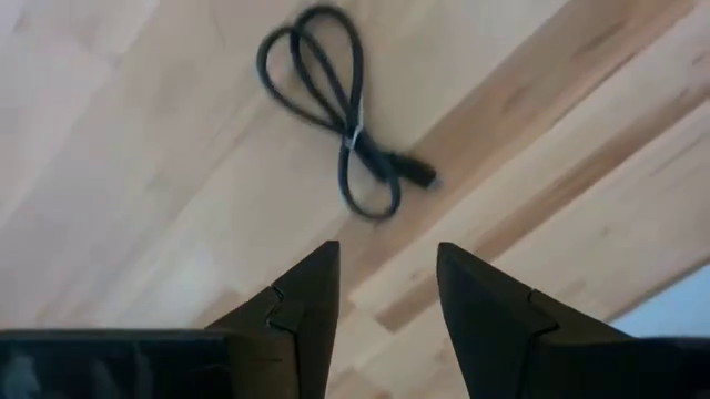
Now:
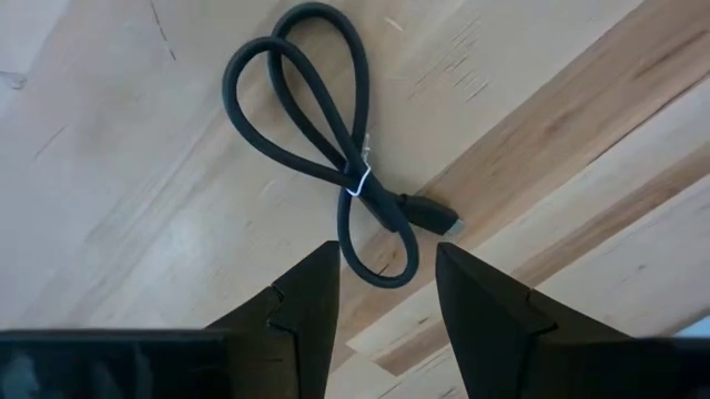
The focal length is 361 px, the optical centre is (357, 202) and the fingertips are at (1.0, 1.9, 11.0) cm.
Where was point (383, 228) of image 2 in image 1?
[377, 182]
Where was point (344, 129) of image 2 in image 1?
[344, 92]
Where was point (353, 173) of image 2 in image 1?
[351, 127]
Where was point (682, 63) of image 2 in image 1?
[611, 46]
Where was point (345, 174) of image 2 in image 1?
[345, 133]
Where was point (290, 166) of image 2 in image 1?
[303, 126]
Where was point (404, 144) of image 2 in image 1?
[392, 109]
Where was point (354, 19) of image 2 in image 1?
[352, 13]
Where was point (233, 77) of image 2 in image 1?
[264, 53]
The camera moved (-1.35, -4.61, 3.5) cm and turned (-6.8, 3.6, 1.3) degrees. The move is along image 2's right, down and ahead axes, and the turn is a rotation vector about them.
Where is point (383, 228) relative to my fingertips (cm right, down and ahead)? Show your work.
Match in image 1: (377, 182)
Lens distortion: small
Corrected for the turn = (377, 182) rotated by (6.8, -3.6, -1.3) degrees = (353, 138)
Parallax in y = 138 - 228 = -90 px
Pixels from centre = 138 - 202 = -64 px
Depth = (focal length · move down - pixels from centre · move ahead) / parallax = (361 · (-4.61) - (-64) · 3.5) / (-90) = (-1664.21 - (-224)) / (-90) = -1440.21 / (-90) = 16.0 cm
Right of the camera = (x - centre x) · depth / focal length = (383 - 357) · 16.0 / 361 = 1.2 cm
Down from the camera = (y - centre y) · depth / focal length = (228 - 202) · 16.0 / 361 = 1.2 cm
From the fingertips = (right, down, depth) - fingertips = (1.2, 1.2, 16.0) - (1.0, 1.9, 11.0) = (0.2, -0.7, 5.0) cm
Between the fingers? no
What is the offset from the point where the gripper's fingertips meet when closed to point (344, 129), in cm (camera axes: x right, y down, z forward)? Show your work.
Match in image 1: (344, 92)
Lens distortion: small
Corrected for the turn = (344, 92) rotated by (6.8, -3.6, -1.3) degrees = (317, 43)
Parallax in y = 43 - 129 = -86 px
Pixels from centre = 43 - 202 = -159 px
Depth = (focal length · move down - pixels from centre · move ahead) / parallax = (361 · (-4.61) - (-159) · 3.5) / (-86) = (-1664.21 - (-556.5)) / (-86) = -1107.71 / (-86) = 12.9 cm
Right of the camera = (x - centre x) · depth / focal length = (344 - 357) · 12.9 / 361 = -0.5 cm
Down from the camera = (y - centre y) · depth / focal length = (129 - 202) · 12.9 / 361 = -2.6 cm
From the fingertips = (right, down, depth) - fingertips = (-0.5, -2.6, 12.9) - (1.0, 1.9, 11.0) = (-1.5, -4.5, 1.9) cm
Between the fingers? no
